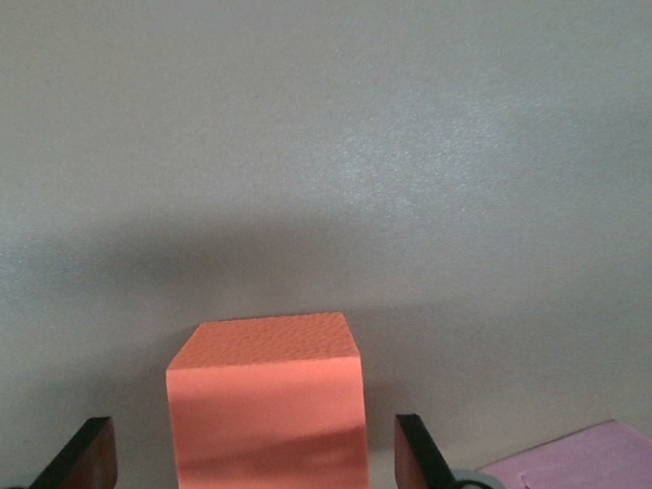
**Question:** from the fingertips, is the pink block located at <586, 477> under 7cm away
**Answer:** nope

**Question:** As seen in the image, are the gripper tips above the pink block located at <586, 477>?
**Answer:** yep

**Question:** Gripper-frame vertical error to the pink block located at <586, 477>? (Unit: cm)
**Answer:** 2.7cm down

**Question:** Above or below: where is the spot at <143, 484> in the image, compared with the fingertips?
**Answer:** below

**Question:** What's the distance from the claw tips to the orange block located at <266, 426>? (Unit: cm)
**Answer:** 1.8cm

